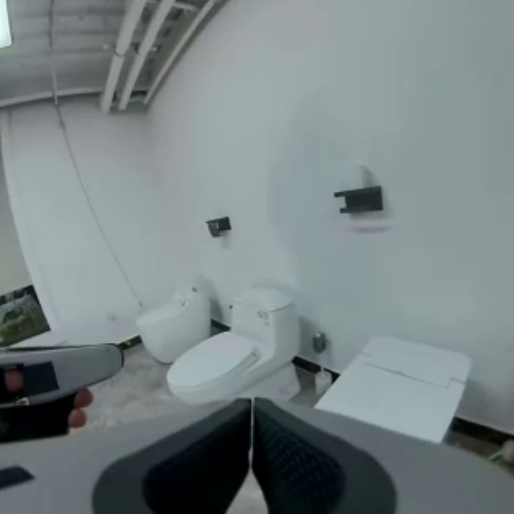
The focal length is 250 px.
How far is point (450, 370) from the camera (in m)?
0.68
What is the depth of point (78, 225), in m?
2.18
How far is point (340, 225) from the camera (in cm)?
109.3
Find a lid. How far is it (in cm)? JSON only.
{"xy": [225, 355], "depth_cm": 121.4}
